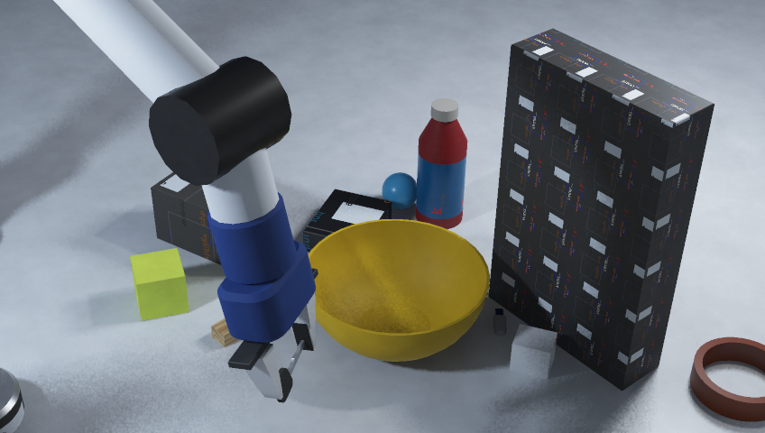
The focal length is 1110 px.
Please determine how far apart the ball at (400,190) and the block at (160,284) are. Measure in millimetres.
309 millimeters

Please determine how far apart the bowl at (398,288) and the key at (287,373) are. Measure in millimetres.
301 millimeters

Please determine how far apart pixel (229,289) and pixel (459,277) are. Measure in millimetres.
375 millimeters

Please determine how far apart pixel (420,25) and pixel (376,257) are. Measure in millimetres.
643 millimeters

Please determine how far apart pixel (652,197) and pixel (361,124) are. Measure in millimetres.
596 millimeters

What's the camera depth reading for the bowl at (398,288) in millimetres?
1168 millimeters

